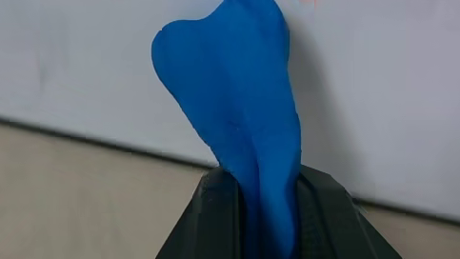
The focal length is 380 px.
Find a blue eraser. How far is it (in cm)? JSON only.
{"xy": [221, 63], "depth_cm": 9.8}
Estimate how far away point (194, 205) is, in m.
0.076
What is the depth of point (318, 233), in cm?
6.9
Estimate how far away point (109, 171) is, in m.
0.146
